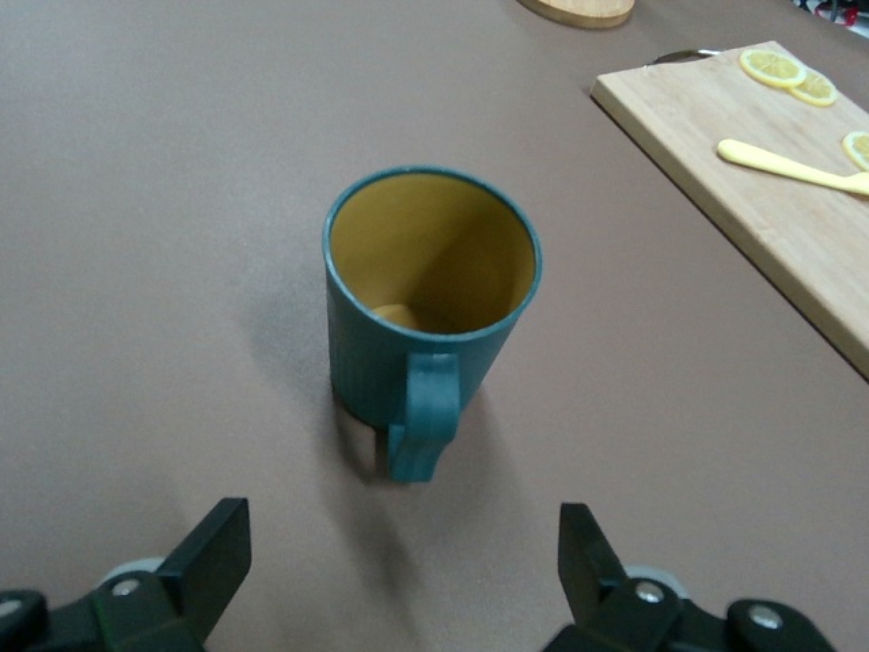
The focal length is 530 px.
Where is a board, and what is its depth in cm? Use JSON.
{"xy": [761, 177], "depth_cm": 39.1}
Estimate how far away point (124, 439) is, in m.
0.230
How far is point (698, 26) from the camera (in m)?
0.546
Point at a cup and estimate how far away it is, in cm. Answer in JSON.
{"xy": [433, 298], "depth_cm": 28.2}
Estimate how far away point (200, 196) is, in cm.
31.0
